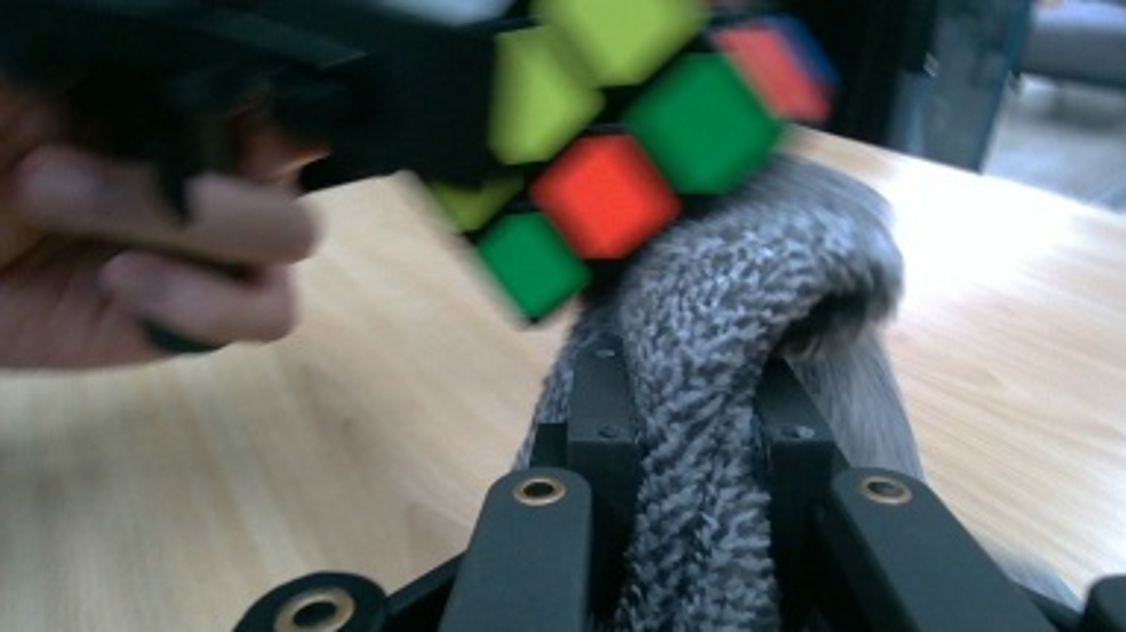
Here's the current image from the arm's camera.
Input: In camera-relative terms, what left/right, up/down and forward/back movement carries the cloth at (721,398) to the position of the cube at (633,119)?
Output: Left: 1cm; up: 4cm; forward: 1cm
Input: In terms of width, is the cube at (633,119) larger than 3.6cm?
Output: No
